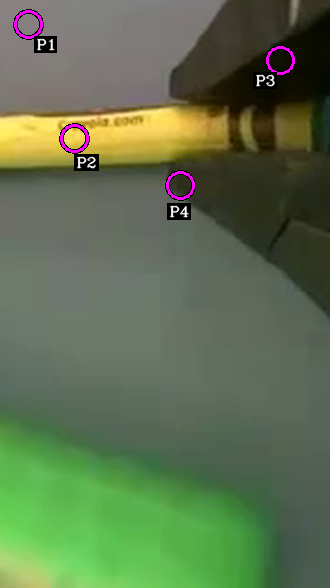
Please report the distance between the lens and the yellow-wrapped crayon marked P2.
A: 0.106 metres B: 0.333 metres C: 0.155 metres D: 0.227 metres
A
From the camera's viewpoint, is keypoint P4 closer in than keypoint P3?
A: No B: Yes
A
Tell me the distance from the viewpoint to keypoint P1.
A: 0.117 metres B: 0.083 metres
A
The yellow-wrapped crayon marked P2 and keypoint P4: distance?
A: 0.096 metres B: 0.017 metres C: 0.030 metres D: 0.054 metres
B
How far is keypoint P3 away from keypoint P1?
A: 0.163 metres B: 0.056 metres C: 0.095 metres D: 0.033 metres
B
